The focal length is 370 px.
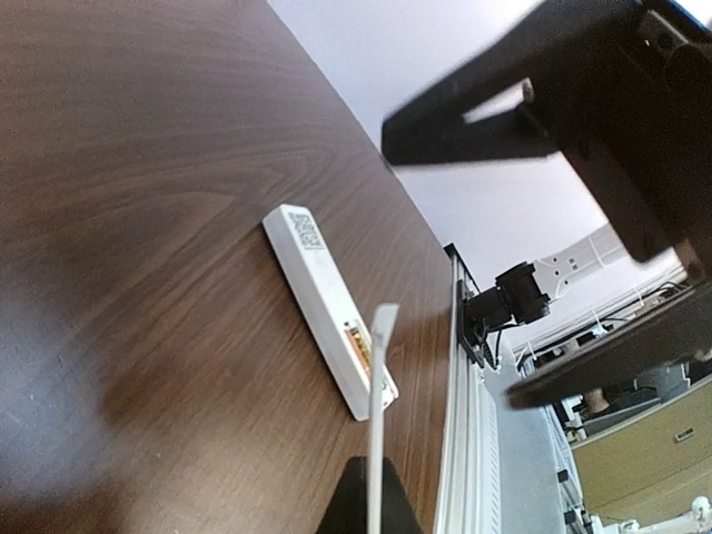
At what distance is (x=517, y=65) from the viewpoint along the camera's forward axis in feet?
0.22

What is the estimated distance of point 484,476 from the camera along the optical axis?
1.143 ft

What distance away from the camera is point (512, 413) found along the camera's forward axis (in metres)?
0.56

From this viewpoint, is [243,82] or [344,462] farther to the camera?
[243,82]

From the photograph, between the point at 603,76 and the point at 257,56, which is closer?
the point at 603,76

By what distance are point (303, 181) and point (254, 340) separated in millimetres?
187

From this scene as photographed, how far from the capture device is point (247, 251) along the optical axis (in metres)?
0.22

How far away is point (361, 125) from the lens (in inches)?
25.29

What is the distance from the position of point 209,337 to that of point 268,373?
0.04 meters

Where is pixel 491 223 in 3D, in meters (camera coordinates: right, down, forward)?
(0.256, -0.112, 0.731)

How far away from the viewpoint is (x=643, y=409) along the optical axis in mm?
2269

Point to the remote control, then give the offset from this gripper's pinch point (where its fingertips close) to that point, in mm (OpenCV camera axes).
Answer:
(319,295), offset (-29, -42, 136)

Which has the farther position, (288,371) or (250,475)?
(288,371)

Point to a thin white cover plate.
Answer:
(382, 388)

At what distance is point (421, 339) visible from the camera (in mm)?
387

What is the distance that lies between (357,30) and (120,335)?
28.28 inches

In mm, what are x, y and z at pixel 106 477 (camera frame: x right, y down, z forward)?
(-88, 68, 94)

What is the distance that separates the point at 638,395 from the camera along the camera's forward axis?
243.7cm

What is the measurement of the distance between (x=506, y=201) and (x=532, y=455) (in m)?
0.48

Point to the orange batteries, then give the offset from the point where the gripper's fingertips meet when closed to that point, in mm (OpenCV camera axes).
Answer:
(357, 347), offset (-6, -9, 143)
